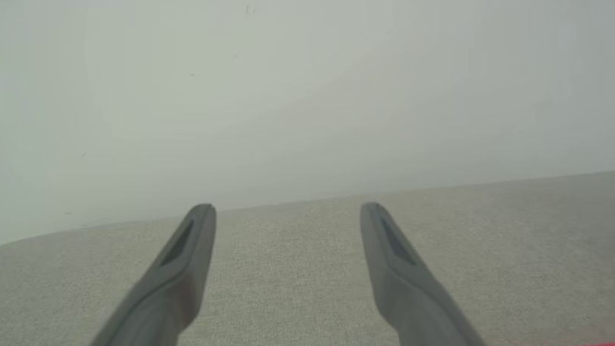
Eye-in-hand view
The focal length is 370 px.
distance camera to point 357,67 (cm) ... 63.4
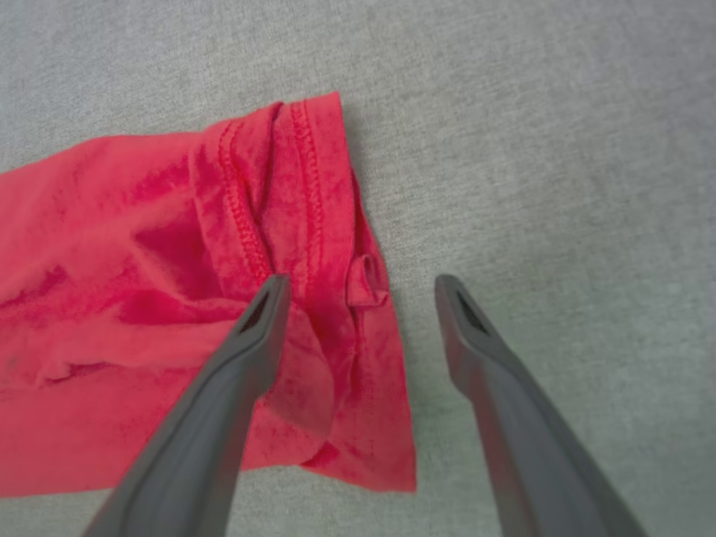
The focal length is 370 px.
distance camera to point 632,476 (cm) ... 11.2
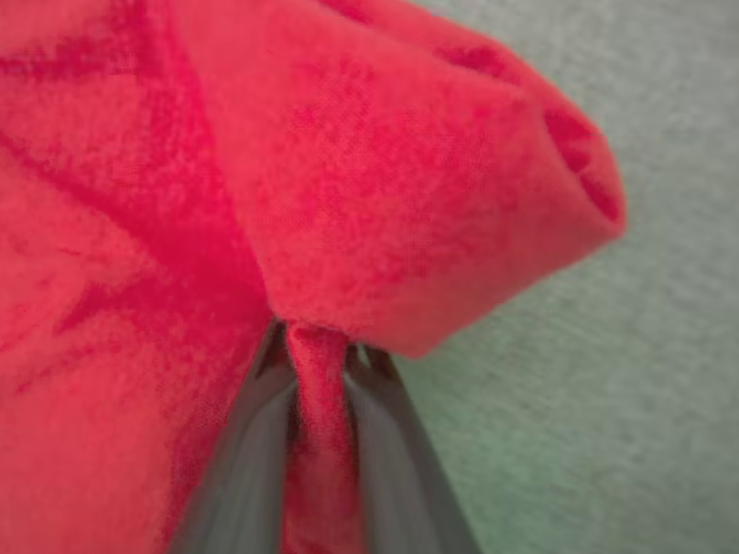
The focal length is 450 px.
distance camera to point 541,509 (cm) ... 10.6
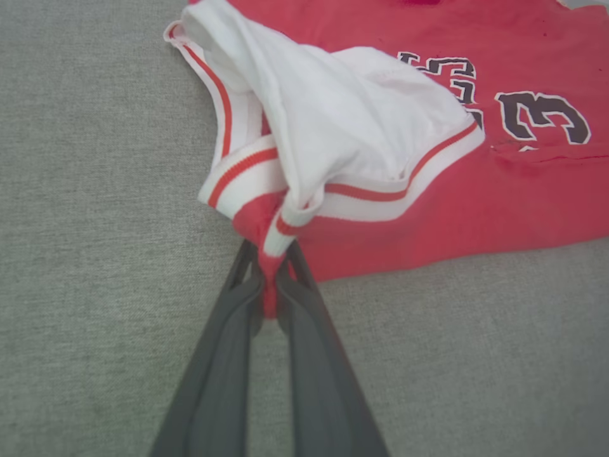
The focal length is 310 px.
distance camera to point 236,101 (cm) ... 10.9
